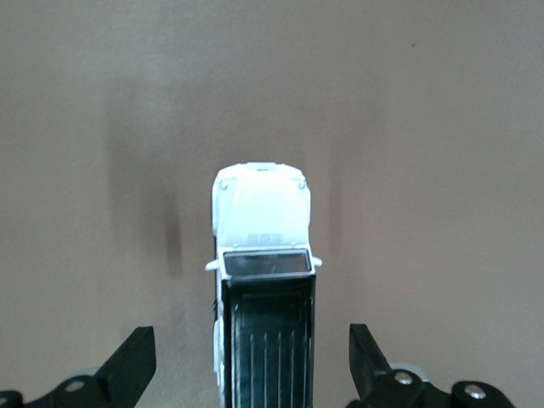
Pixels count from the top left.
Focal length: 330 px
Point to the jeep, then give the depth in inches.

(261, 280), 5.7 in

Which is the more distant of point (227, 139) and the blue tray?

not in view

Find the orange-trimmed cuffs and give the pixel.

no orange-trimmed cuffs visible

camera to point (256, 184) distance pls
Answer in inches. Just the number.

6.3

